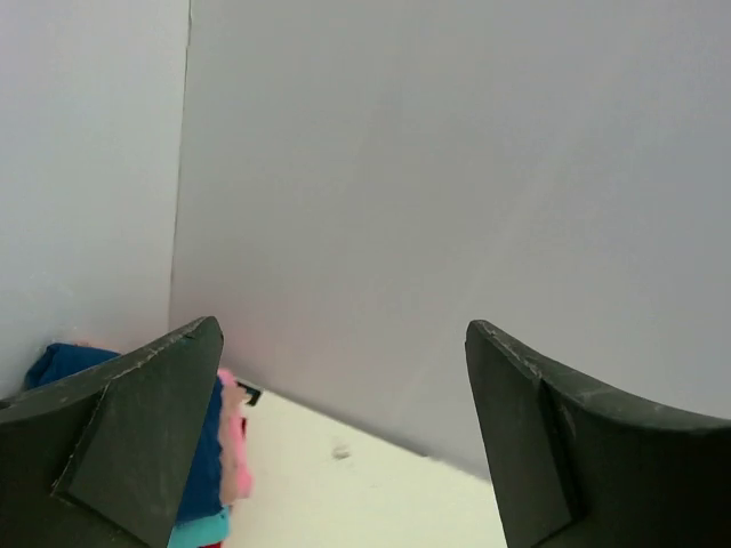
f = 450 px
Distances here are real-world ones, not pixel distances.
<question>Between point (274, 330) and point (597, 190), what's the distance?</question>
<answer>44.9 cm</answer>
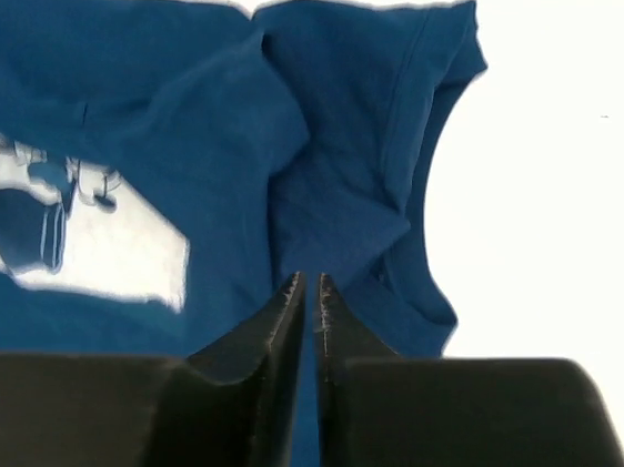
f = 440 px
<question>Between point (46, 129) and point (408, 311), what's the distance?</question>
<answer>24.4 cm</answer>
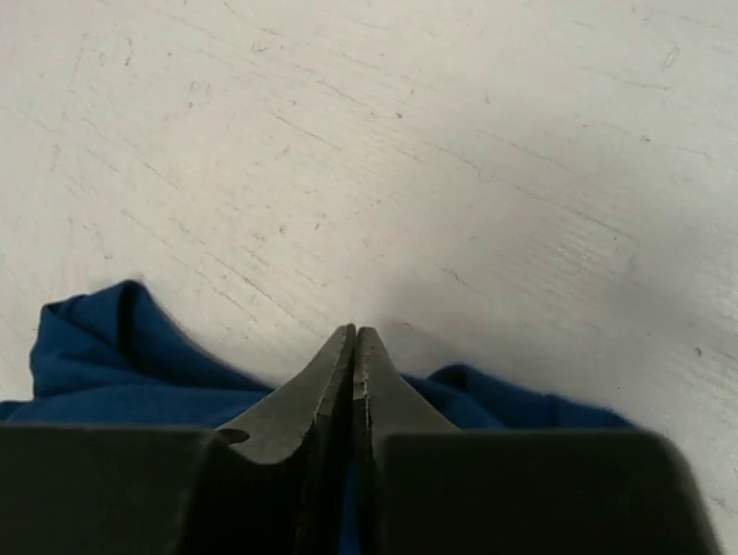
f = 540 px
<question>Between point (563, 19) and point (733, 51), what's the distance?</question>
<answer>4.3 cm</answer>
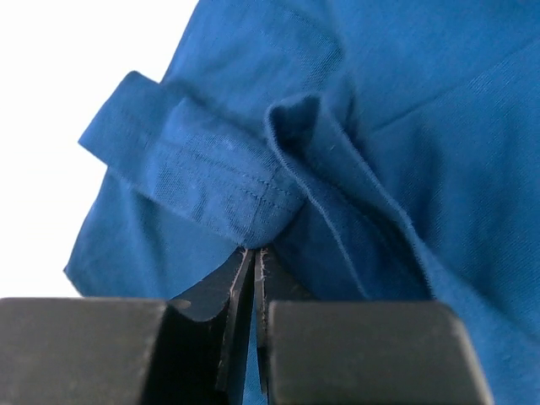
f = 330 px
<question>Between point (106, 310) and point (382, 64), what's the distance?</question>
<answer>12.7 cm</answer>
